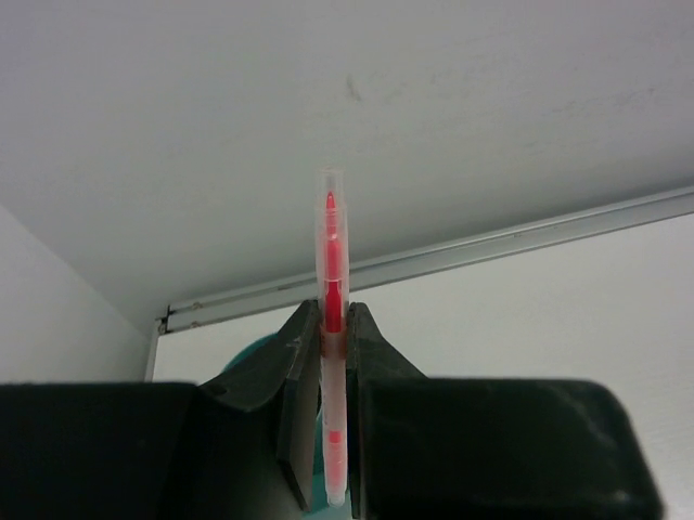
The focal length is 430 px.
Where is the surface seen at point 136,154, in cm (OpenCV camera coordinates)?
(-21.2, -11.0, 41.7)

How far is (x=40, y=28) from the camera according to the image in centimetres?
32.8

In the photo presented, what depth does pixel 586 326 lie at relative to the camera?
0.424m

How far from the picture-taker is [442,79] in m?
0.404

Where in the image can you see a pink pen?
(332, 255)

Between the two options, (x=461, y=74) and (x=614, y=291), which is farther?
(x=614, y=291)

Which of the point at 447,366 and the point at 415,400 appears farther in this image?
the point at 447,366

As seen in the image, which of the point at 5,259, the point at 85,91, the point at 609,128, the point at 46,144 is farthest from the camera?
the point at 609,128

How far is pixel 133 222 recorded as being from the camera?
1.567 feet

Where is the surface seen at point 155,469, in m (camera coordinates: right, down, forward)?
(-0.015, 0.016, 0.033)

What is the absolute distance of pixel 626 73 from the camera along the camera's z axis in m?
0.425

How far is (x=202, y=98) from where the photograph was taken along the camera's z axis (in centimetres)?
38.5

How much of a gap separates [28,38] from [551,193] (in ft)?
1.821

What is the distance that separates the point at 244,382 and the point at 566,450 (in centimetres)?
6.0

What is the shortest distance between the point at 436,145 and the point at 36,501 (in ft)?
1.542

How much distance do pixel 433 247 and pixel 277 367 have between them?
1.563 feet

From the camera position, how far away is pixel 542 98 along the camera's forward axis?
0.434 m

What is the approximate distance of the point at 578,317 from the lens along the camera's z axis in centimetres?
43.2
